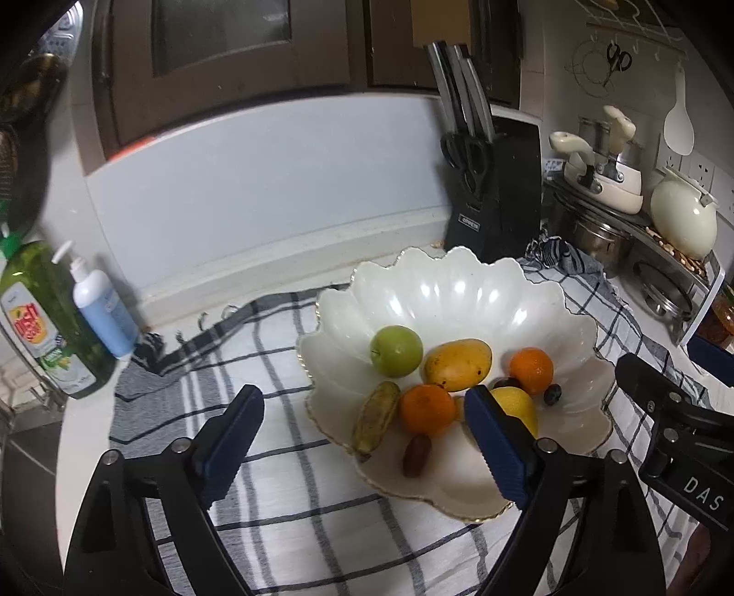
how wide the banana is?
22 millimeters

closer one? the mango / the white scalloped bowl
the mango

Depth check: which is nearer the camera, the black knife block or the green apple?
the green apple

